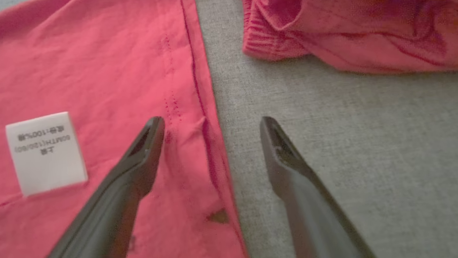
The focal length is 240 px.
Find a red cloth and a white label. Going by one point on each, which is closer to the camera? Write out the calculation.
Red cloth: pixel (91, 52), depth ~ 15.1 cm
White label: pixel (44, 149), depth ~ 10.5 cm
Comparison: 10.5 < 15.1
Closer: white label
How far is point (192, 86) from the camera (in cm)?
12.7
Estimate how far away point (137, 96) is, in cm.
13.2
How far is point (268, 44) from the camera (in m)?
0.126
